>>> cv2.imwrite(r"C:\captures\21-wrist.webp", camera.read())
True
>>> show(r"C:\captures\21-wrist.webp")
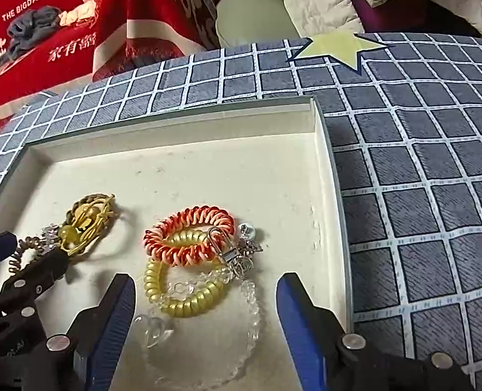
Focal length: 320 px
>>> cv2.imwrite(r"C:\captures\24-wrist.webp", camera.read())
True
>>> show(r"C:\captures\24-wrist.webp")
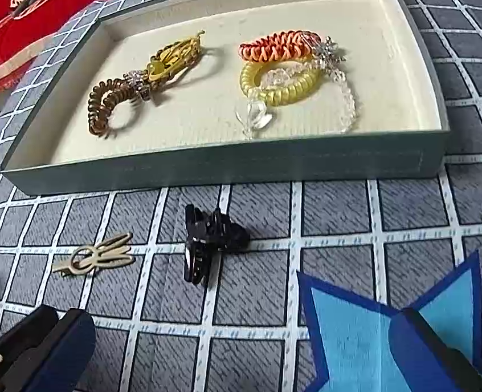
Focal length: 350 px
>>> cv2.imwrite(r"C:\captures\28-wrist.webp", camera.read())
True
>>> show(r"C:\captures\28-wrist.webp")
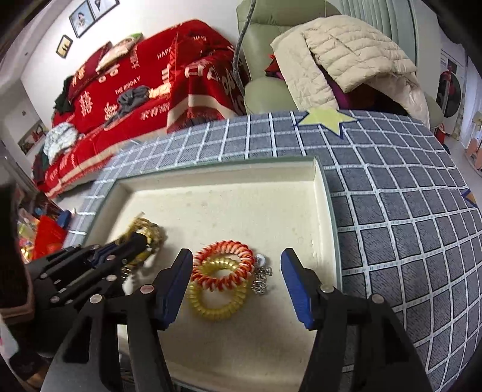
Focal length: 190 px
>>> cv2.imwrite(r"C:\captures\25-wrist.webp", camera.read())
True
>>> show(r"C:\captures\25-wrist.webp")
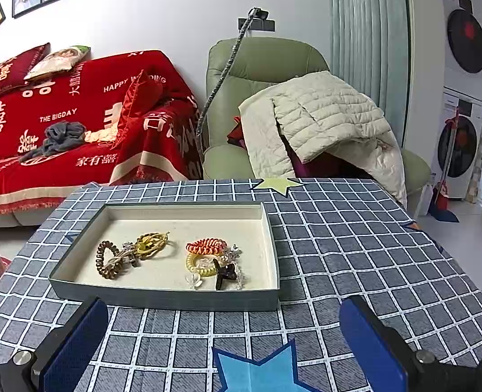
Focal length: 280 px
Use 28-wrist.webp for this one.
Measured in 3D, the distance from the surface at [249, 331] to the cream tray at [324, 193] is 0.133 meters.
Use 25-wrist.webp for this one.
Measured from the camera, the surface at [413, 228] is 0.461 meters away.
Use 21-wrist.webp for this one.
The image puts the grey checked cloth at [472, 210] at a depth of 0.182 meters.
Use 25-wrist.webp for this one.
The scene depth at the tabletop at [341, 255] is 0.393 meters.
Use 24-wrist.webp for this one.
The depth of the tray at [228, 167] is 0.182 meters.
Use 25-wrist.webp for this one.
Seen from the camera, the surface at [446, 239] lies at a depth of 1.382 meters.
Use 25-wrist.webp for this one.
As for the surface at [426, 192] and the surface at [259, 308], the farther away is the surface at [426, 192].
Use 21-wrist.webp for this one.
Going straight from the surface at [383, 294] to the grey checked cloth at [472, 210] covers 0.096 meters.
